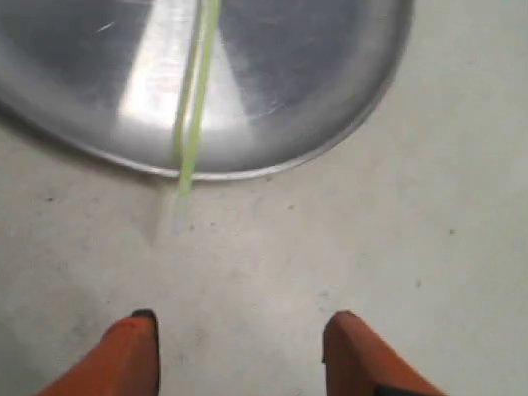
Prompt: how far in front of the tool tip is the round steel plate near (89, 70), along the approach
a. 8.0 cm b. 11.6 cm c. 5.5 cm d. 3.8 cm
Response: b.

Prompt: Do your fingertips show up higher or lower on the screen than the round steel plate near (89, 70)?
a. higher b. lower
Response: b.

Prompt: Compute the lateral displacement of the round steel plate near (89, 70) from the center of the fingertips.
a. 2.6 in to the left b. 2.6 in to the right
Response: a.

